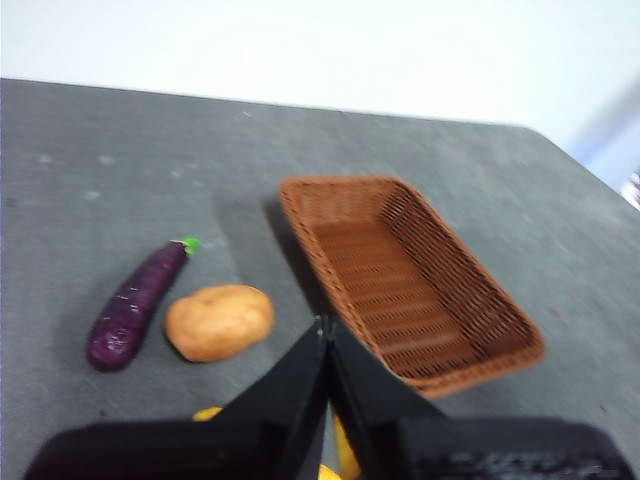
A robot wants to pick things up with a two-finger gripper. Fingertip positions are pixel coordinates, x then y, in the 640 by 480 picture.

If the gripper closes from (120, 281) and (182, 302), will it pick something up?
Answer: Yes

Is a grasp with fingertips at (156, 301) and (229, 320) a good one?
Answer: No

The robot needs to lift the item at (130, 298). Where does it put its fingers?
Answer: [[116, 286], [177, 302]]

